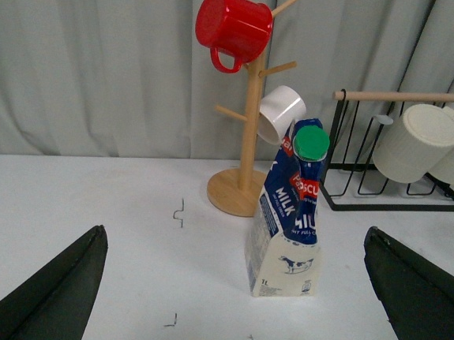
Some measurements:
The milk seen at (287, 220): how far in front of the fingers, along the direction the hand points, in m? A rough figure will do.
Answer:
0.17
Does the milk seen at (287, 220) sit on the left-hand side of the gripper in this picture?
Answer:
no
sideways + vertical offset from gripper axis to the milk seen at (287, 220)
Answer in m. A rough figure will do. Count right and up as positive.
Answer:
[0.08, -0.14]
